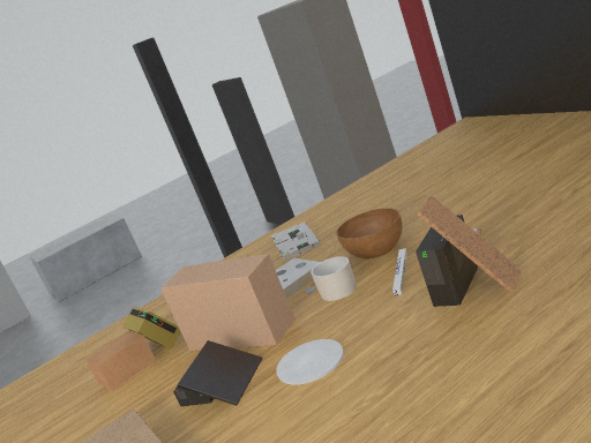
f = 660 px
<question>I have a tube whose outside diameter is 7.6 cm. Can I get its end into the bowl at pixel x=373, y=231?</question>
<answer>Yep</answer>
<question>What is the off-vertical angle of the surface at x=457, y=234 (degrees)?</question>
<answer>36</answer>
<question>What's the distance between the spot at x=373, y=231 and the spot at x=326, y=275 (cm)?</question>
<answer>21.4</answer>
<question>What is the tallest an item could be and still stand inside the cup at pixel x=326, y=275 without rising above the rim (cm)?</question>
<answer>4.4</answer>
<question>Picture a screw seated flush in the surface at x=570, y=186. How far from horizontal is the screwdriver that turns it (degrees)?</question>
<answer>90</answer>
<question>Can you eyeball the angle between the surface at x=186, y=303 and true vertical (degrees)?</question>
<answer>0</answer>
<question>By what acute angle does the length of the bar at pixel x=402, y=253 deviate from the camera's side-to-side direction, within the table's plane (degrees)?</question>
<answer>77</answer>
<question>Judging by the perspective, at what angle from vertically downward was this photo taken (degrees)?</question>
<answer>72</answer>
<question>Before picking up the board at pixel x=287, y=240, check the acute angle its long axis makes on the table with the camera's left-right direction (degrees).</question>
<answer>78</answer>
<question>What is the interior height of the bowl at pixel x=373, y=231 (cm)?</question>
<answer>5.0</answer>
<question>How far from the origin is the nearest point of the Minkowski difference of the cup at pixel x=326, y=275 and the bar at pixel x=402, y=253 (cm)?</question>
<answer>6.9</answer>
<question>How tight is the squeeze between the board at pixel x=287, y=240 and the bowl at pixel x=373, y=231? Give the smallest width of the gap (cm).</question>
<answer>9.4</answer>
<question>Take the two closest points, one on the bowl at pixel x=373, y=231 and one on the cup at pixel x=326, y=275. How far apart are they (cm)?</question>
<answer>4.8</answer>
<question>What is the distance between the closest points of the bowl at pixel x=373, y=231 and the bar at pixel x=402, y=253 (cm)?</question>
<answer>1.7</answer>
